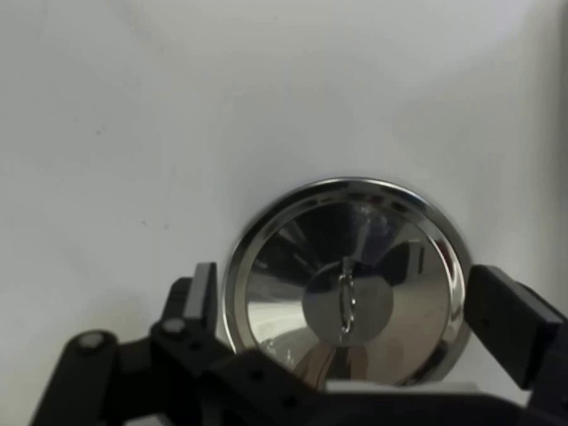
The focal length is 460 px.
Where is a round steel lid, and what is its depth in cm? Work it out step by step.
Location: (349, 266)
Endpoints: (342, 179), (351, 378)
Apparent size = √((351 − 342)² + (378 − 179)²) = 199 px
Real size ≈ 8.3 cm
Depth = focal length × real size ÷ apparent size = 460 × 8.3 ÷ 199 = 19.2 cm
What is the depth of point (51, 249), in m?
0.192
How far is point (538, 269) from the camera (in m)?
0.184
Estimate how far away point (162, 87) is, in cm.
17.9
